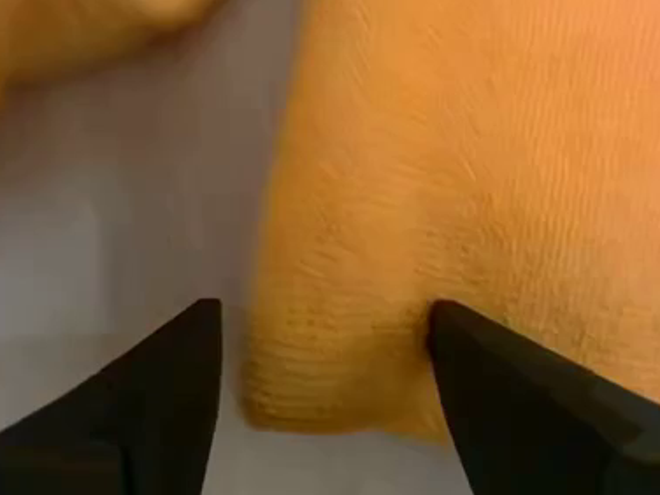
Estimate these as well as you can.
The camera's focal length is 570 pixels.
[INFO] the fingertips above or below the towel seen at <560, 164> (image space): below
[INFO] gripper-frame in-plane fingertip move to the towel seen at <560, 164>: right 1.7 in, then up 1.1 in
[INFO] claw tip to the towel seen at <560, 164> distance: 2.1 in
